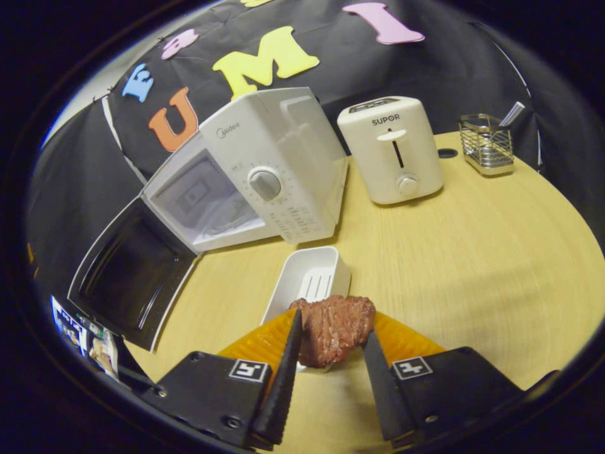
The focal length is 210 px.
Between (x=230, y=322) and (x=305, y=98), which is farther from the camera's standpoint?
(x=305, y=98)

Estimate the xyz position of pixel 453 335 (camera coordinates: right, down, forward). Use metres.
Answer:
(0.129, 0.108, 0.112)

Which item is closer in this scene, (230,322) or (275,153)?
(275,153)

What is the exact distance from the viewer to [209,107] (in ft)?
1.986

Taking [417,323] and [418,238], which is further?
[418,238]

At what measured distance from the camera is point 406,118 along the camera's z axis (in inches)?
7.27

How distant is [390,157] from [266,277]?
268mm

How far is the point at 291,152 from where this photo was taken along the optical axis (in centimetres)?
21.8

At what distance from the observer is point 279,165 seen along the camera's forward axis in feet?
0.696

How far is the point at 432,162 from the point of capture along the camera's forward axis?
0.712 feet

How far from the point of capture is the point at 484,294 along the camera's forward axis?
119 millimetres

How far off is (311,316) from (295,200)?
0.159 m

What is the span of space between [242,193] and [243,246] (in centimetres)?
20.3

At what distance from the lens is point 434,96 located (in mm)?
381

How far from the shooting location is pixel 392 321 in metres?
0.109

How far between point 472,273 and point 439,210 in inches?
4.65

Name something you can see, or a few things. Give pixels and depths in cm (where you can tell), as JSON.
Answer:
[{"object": "wire basket", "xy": [487, 144]}, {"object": "white dish", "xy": [311, 280], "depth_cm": 23.9}, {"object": "microwave", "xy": [256, 180], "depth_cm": 22.4}, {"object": "white toaster", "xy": [391, 147], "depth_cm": 21.5}]

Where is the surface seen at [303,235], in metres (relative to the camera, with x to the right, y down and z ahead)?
(0.001, 0.014, 0.289)
